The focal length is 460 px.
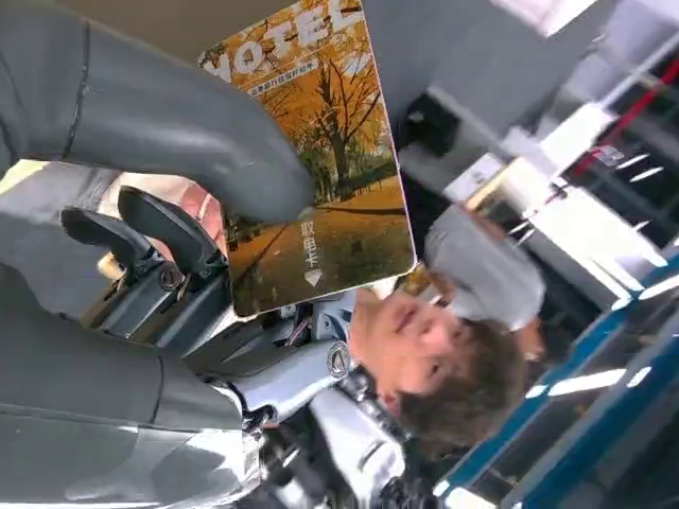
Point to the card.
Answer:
(324,158)

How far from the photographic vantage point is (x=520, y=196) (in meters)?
2.901

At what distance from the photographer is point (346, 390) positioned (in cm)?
190.8

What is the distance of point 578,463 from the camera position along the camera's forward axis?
3216mm

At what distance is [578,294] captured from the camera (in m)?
5.307

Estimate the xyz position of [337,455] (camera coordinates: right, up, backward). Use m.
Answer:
(-0.008, -0.736, -1.672)

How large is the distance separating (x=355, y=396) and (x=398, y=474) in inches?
13.12

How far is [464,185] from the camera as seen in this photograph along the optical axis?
268.9cm

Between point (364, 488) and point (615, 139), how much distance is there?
200.53 inches

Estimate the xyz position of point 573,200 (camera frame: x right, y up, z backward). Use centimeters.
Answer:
(258.0, 59.4, -526.1)

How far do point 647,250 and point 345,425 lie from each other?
15.813 feet

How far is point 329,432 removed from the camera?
67.62 inches

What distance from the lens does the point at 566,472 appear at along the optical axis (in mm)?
3200

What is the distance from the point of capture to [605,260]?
17.144 feet
